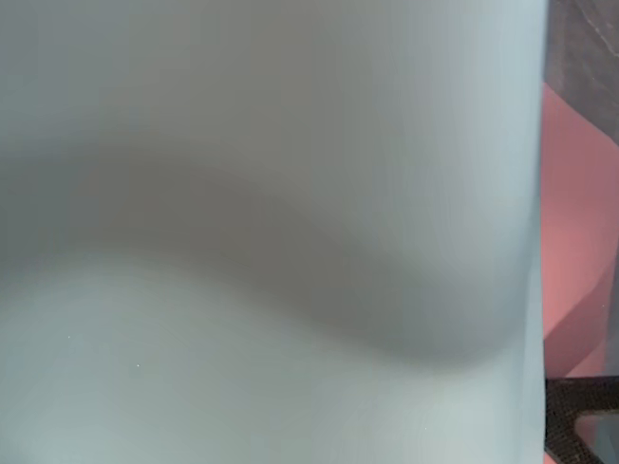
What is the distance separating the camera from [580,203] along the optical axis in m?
0.20

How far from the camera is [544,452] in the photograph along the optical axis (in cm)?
18.8

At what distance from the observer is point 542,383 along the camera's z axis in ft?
0.60

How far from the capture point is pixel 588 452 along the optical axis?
185 mm

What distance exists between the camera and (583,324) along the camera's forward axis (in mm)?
202

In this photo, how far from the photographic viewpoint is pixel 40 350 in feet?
0.33

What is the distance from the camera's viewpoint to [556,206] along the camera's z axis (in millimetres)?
188

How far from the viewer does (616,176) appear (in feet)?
0.70

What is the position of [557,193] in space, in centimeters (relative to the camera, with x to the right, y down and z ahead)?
(7.7, -1.1, 18.9)

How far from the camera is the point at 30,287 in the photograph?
9.9 cm

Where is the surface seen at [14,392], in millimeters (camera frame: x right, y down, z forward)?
(-42, 21, 99)
